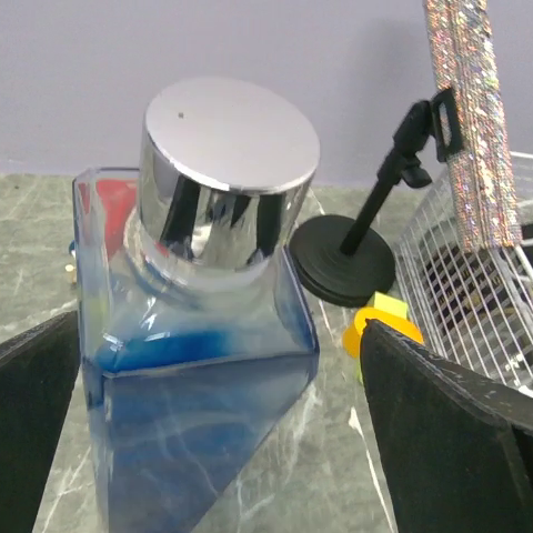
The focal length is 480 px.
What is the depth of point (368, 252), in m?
0.498
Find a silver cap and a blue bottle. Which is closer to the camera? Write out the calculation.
Silver cap: pixel (229, 161), depth ≈ 8.6 cm
Blue bottle: pixel (200, 344), depth ≈ 11.0 cm
Depths: 8.6 < 11.0
Answer: silver cap
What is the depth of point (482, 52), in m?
0.314
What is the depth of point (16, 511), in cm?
10.6
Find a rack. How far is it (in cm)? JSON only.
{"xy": [484, 315], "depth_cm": 36.9}
